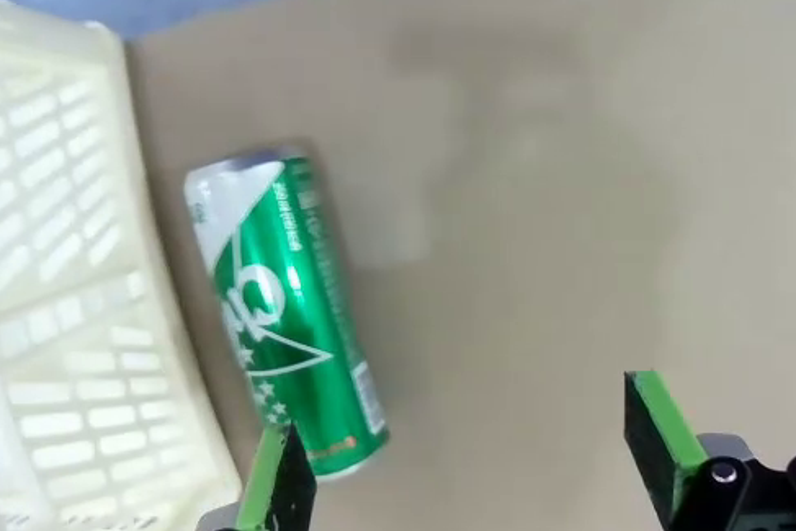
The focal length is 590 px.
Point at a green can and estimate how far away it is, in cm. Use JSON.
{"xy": [262, 231], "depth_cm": 21.7}
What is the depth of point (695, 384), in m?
0.267
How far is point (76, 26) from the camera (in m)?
0.218
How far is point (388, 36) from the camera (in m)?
0.254
